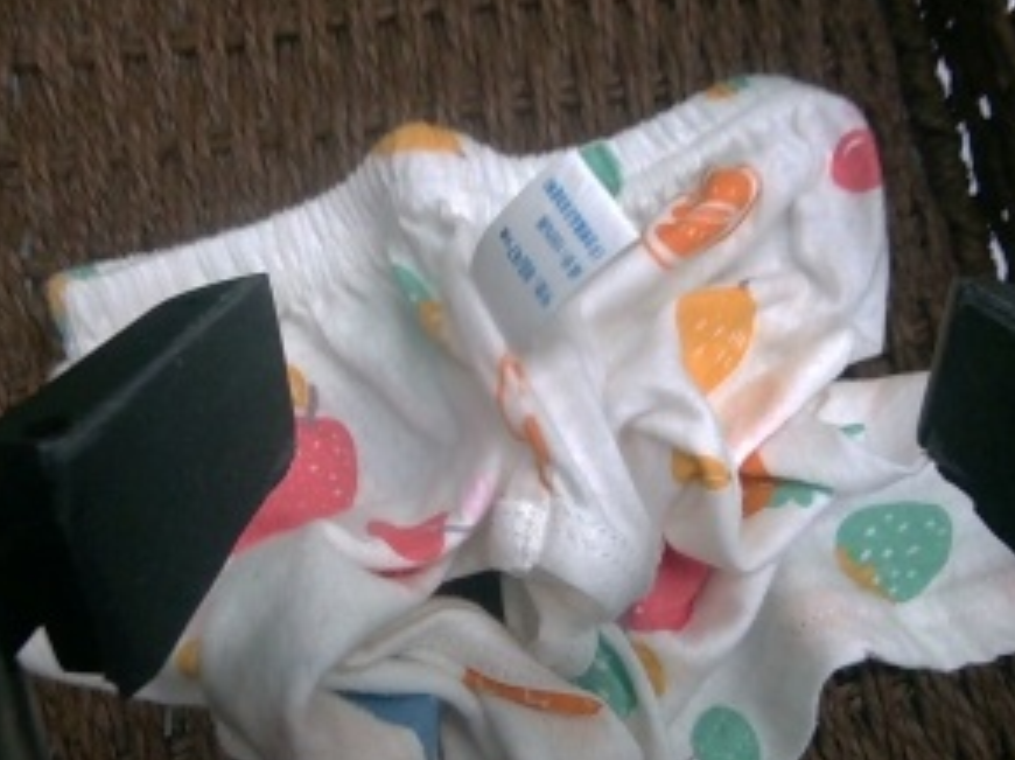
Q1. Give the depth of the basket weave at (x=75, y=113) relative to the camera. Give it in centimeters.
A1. Around 16.8 cm.

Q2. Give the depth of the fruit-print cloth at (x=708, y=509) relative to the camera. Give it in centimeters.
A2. Around 13.9 cm.

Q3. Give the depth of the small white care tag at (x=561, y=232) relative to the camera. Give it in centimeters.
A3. Around 11.3 cm.

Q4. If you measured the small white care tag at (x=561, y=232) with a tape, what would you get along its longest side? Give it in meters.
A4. It measures roughly 0.026 m.

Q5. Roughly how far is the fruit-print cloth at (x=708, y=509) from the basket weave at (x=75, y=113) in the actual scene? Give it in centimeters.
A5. Around 16.1 cm, point to point.

